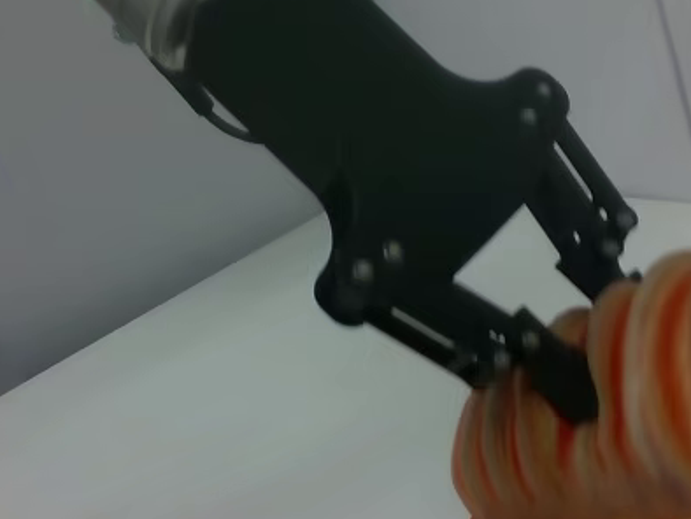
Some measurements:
In terms of distance from the camera, does pixel [288, 319] exceed pixel [299, 481]? (Y/N)
Y
Work out how far pixel [348, 113] is from the camera's viewpoint. No need to be exact. Write numbers in words.
Twenty-five centimetres
pixel [434, 6] further than 70 centimetres from cam
(Y/N)
Y
Determine whether pixel [165, 102] is located at a distance greater than 240 centimetres from the camera. (Y/N)
N
